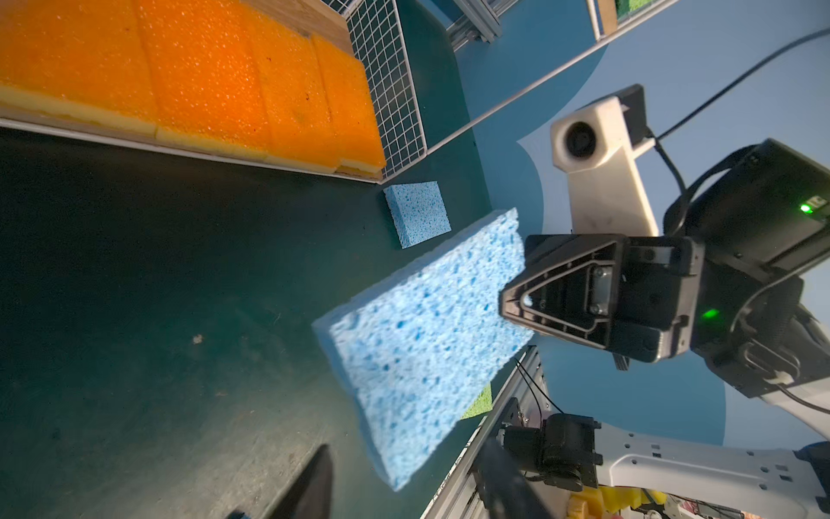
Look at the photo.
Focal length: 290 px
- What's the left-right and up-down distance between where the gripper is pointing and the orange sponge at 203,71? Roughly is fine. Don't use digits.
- left fourteen centimetres, then up twelve centimetres
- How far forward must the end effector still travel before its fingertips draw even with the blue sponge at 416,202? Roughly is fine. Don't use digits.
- thirty-five centimetres
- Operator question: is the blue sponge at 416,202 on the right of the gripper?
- yes
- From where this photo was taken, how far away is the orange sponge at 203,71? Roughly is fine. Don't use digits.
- twenty centimetres
